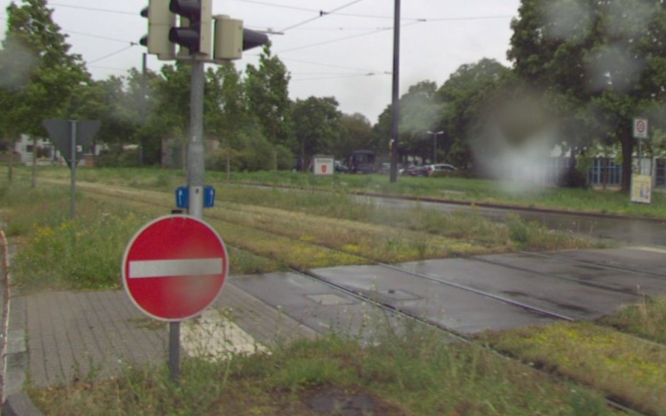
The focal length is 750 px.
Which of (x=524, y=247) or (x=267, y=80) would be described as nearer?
(x=524, y=247)

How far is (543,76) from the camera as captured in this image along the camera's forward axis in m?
37.4

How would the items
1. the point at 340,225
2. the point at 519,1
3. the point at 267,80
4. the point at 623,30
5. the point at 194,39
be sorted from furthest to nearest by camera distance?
the point at 519,1 > the point at 623,30 > the point at 267,80 > the point at 340,225 > the point at 194,39

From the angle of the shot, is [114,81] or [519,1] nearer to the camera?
[519,1]

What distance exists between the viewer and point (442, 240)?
15.0m

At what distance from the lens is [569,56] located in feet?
115

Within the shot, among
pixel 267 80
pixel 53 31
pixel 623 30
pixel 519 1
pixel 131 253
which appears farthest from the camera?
pixel 519 1

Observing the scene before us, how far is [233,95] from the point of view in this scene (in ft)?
114

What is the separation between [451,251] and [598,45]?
83.4ft

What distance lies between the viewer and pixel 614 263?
11.8m

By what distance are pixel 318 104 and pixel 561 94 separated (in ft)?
135

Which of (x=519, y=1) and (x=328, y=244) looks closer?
(x=328, y=244)

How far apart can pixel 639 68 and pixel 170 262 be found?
30637 mm

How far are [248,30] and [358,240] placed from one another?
7.28 metres

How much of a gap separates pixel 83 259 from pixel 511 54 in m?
33.3

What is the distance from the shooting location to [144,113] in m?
74.2

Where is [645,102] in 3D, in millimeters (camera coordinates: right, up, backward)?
(15887, 5175, -36444)

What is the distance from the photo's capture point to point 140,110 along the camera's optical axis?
267 ft

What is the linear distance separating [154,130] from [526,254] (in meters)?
64.0

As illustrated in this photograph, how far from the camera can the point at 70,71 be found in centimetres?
2411

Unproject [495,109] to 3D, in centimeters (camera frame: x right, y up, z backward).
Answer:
(1231, 724, -5517)

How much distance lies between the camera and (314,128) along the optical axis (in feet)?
259

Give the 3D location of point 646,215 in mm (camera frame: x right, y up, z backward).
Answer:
(9117, -226, -21083)
